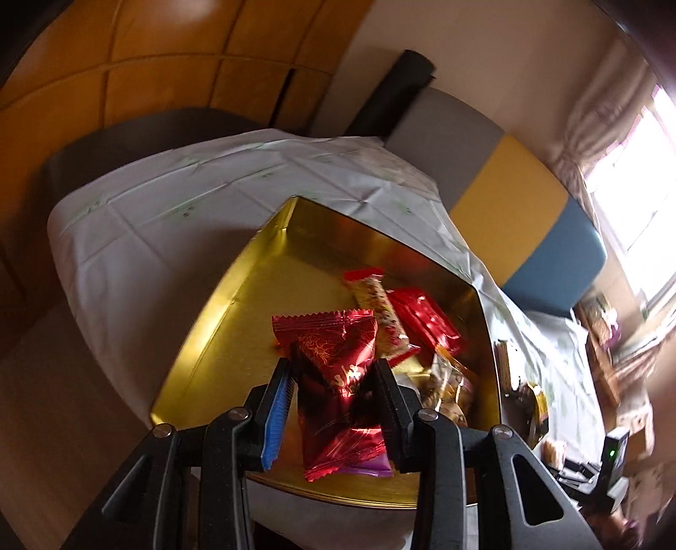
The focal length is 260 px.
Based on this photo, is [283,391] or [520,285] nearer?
[283,391]

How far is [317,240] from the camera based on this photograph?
327 millimetres

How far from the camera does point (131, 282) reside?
0.196m

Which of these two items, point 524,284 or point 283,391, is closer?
point 283,391

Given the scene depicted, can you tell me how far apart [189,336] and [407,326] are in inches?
8.96

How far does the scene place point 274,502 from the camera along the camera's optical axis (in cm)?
14.3

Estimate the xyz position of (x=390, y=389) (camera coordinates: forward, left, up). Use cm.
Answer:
(8.9, -2.1, -3.5)

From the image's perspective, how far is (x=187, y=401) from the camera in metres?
0.161

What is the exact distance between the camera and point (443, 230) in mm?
526

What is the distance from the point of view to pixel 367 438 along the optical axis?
0.092 meters

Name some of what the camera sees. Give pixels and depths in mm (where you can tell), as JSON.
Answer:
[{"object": "red foil packet", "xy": [334, 381], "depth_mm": 96}, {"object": "gold tin", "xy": [220, 305]}]

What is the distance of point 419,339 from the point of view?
0.280 m

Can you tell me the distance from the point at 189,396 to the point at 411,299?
259 mm

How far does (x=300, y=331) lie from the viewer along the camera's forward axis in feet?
0.377

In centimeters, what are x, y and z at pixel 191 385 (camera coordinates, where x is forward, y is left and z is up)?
(17.0, 10.8, -6.9)

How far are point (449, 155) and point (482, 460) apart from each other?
1.058 metres

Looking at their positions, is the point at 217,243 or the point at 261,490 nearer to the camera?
the point at 261,490

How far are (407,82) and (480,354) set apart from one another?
112.8 centimetres
